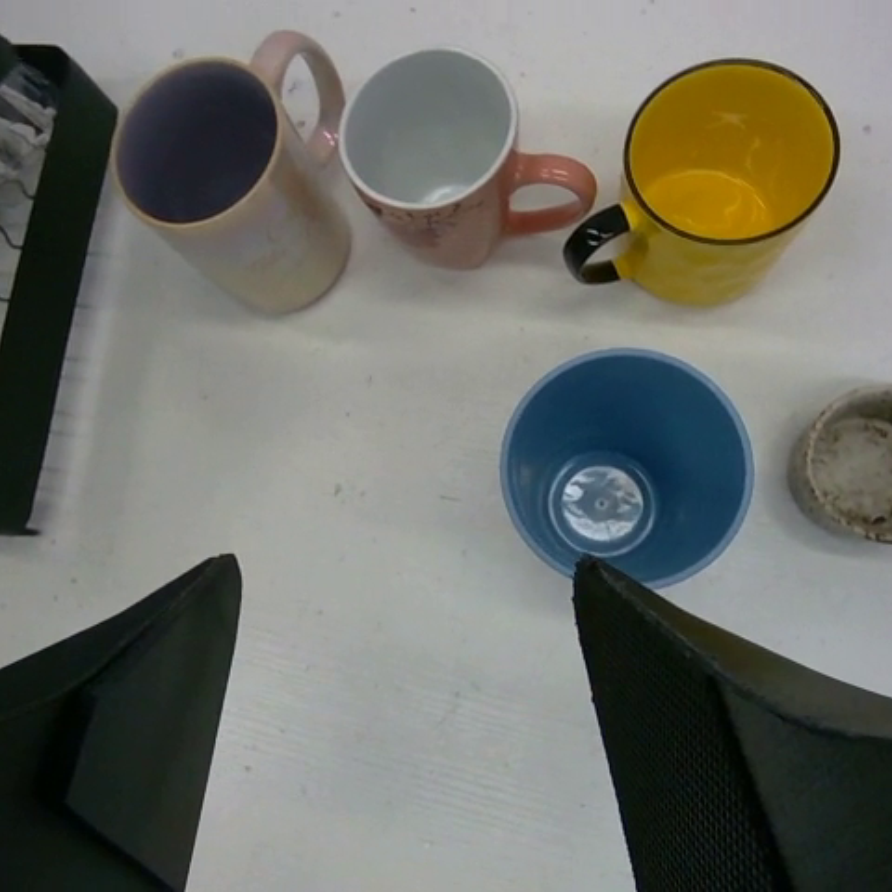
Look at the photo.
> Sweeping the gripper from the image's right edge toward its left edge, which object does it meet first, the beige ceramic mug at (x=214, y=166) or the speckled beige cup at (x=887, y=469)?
The speckled beige cup
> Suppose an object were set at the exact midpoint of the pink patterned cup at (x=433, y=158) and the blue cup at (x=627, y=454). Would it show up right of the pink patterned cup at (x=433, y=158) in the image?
Yes
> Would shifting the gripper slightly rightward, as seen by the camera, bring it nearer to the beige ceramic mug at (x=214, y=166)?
No
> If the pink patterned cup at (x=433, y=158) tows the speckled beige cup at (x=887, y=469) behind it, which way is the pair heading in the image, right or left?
Left
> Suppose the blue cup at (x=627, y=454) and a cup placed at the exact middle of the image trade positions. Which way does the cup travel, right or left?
Right
